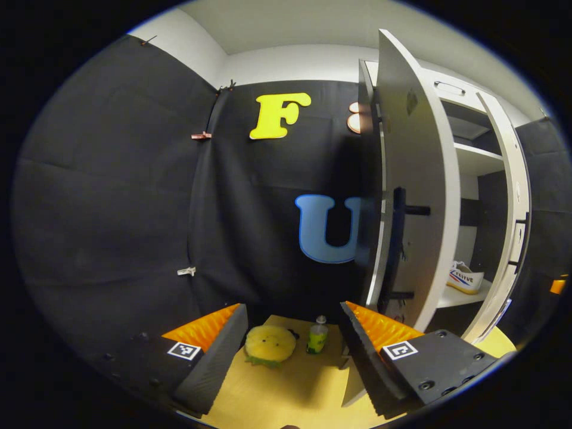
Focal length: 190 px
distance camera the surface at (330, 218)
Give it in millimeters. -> 750
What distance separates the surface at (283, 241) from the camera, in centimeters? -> 79.2
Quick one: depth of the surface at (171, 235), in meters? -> 0.665
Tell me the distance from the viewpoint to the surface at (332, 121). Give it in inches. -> 29.4
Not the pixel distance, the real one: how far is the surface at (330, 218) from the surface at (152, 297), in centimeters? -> 80.9
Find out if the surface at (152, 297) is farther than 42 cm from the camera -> Yes.
